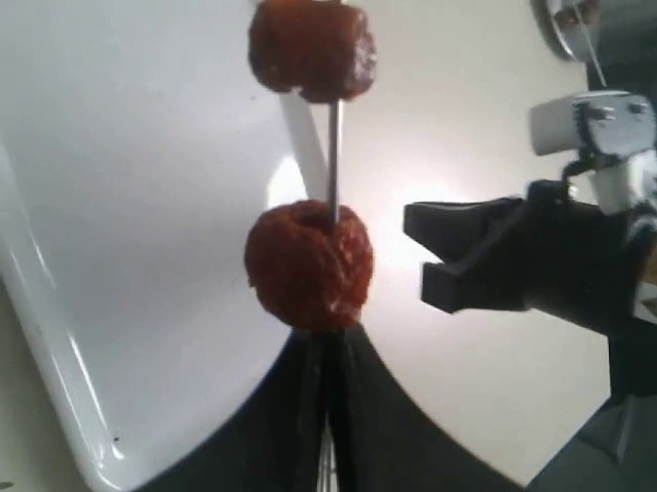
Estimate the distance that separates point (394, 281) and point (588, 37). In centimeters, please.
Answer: 47.9 centimeters
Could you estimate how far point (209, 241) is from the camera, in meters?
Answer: 0.265 meters
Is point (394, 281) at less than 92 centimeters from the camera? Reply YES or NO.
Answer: YES
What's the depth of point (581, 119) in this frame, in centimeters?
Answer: 21.3 centimeters
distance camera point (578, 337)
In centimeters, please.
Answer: 64.0 centimeters
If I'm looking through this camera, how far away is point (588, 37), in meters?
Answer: 0.647 meters
